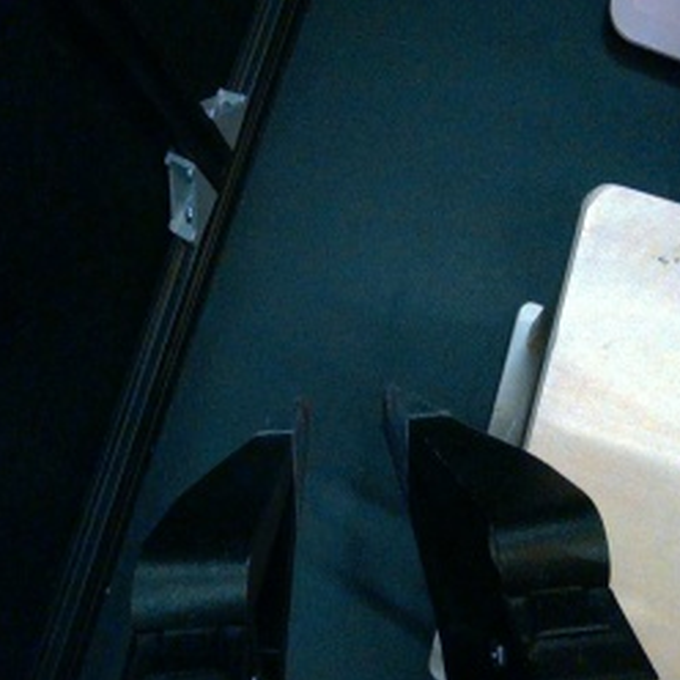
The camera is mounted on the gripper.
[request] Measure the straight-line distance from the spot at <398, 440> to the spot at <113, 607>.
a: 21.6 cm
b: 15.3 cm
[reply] a
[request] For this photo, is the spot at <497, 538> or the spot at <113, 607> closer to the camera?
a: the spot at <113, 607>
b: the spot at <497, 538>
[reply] b
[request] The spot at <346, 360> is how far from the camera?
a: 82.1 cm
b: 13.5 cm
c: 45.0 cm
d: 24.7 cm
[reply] d
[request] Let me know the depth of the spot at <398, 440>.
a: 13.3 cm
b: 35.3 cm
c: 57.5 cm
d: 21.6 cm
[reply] a
